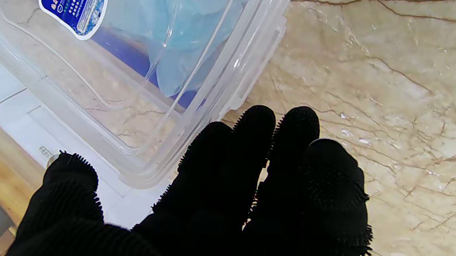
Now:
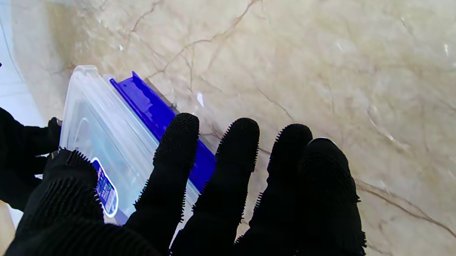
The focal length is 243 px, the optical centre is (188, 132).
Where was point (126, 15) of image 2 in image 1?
out of view
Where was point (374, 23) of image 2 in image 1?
out of view
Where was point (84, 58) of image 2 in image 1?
out of view
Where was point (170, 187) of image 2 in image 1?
on the gripper
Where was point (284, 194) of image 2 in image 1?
on the gripper
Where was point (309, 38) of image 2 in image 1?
out of view
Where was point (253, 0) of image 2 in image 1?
out of view
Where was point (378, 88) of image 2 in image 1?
out of view
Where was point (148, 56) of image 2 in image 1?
out of view
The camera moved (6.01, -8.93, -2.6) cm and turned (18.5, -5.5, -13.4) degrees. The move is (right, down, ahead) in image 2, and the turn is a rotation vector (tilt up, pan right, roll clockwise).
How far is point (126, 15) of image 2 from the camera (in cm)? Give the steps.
Match in image 1: out of view, so can't triangulate
Depth ~ 28.7 cm
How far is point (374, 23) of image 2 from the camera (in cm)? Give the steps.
Match in image 1: out of view, so can't triangulate
Depth ~ 12.3 cm
